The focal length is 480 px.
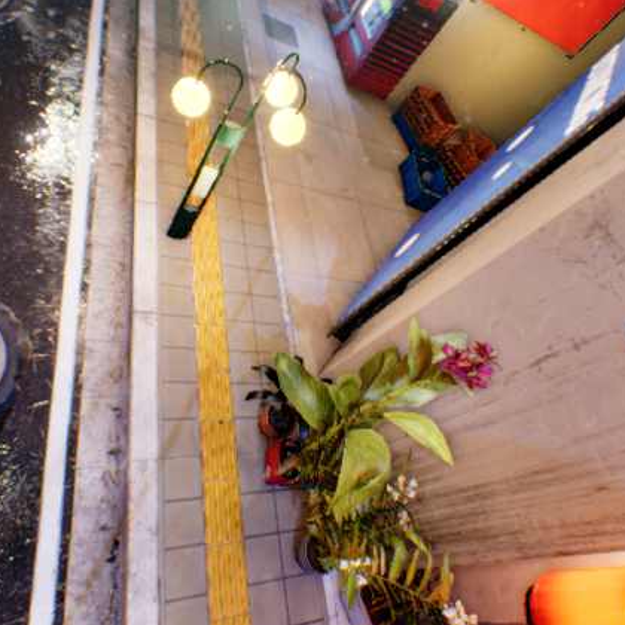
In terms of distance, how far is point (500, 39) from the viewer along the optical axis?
8.15 meters

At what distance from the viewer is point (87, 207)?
5032 mm

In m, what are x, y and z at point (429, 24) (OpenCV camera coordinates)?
(1.94, -4.82, 7.69)

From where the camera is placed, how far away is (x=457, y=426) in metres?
3.53

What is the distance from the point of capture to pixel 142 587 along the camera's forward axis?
366cm

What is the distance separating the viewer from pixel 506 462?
3.17 metres

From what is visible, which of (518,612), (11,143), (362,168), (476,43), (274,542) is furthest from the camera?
(476,43)

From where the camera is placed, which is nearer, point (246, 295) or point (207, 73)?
point (246, 295)

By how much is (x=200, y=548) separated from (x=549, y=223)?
3.58 meters

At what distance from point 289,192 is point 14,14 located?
414cm

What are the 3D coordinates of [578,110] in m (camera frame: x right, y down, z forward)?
(2.09, -1.60, 3.71)

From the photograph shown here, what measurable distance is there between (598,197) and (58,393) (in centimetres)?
431

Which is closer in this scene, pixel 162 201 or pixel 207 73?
pixel 162 201

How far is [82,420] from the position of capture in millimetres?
4112

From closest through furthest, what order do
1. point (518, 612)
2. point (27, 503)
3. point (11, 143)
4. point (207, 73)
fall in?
point (518, 612) < point (27, 503) < point (11, 143) < point (207, 73)

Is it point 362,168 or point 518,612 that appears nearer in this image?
point 518,612

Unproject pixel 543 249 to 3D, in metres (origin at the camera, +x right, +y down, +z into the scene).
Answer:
(1.47, -0.41, 3.04)

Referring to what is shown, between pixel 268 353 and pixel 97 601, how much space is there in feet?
8.30

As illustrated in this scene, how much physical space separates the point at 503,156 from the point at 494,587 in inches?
157

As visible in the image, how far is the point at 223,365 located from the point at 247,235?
1740mm

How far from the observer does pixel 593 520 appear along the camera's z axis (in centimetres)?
270

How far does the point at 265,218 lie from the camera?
237 inches

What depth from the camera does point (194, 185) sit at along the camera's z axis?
447 cm
